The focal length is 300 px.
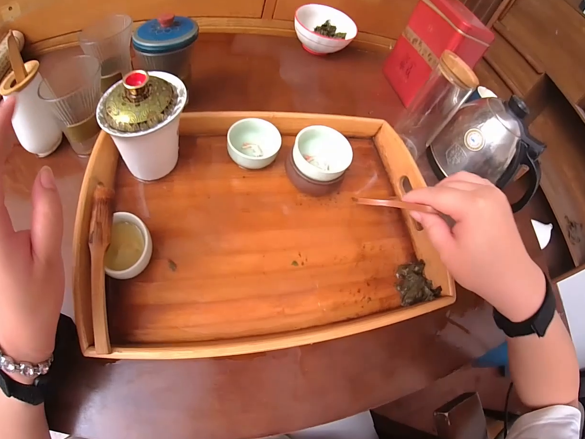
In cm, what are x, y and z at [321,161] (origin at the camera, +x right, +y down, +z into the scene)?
(2.9, -6.0, 30.0)

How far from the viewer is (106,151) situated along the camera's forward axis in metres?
0.257

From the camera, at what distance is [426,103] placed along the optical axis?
35.4cm

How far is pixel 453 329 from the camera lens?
360 mm

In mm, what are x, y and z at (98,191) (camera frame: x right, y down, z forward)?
(-177, -24, 224)

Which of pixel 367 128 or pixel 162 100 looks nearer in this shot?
pixel 162 100

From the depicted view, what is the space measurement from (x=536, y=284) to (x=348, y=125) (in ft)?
0.933

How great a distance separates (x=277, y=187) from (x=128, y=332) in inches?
8.19

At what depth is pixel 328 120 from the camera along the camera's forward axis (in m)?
0.346

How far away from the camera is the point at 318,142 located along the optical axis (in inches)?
11.68

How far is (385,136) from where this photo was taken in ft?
1.189

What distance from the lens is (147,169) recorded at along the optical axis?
26.1cm

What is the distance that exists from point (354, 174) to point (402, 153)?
0.223 ft

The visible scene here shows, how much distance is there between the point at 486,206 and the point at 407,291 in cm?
13.7

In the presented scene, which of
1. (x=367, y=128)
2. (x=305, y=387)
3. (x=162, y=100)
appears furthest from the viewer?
(x=367, y=128)

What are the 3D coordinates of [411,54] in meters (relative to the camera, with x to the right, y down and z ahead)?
(0.201, -0.283, 0.416)

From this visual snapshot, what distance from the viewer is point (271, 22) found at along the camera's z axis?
1.505 ft

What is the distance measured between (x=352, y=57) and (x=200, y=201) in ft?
1.285

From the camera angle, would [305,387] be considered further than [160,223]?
No

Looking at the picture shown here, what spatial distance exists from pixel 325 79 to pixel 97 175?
0.356 metres

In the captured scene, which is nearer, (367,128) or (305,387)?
(305,387)

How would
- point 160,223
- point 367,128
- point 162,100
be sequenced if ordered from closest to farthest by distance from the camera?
1. point 162,100
2. point 160,223
3. point 367,128

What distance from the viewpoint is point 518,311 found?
0.581 feet
